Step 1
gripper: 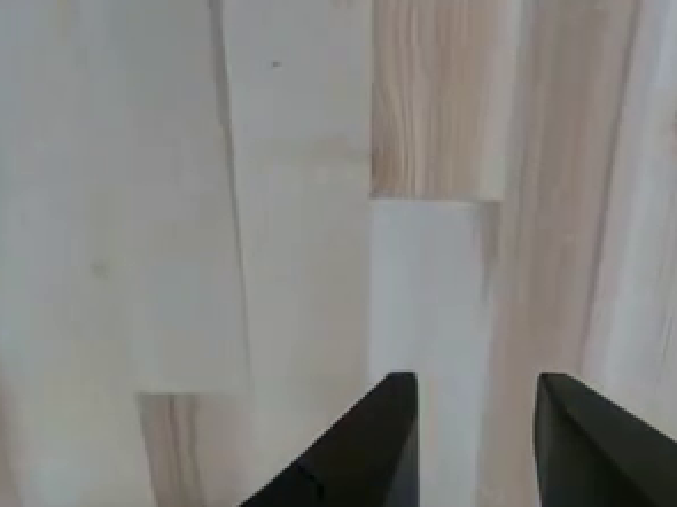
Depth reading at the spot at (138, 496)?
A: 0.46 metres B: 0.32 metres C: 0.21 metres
B
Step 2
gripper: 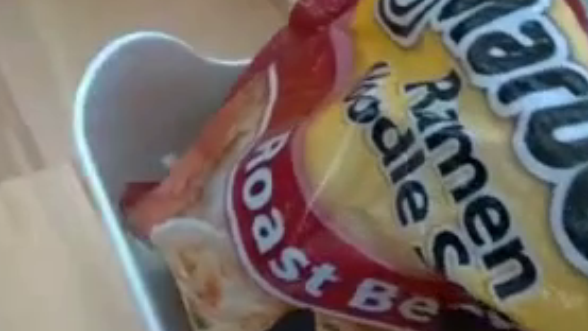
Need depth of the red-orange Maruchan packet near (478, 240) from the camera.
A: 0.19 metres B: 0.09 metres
B
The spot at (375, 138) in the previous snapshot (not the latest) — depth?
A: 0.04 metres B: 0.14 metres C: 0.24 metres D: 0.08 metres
C
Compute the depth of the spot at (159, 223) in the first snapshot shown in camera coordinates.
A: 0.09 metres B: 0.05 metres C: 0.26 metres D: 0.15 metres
C
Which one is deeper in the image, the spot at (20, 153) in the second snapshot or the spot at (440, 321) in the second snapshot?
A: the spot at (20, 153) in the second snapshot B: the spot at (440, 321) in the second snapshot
A
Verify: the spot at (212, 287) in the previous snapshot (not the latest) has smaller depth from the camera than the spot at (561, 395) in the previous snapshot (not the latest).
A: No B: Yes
A
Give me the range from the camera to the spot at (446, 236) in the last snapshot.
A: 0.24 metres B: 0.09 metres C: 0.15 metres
B
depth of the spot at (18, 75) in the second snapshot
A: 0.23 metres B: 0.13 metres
A
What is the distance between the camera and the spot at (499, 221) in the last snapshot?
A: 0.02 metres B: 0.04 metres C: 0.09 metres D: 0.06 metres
C
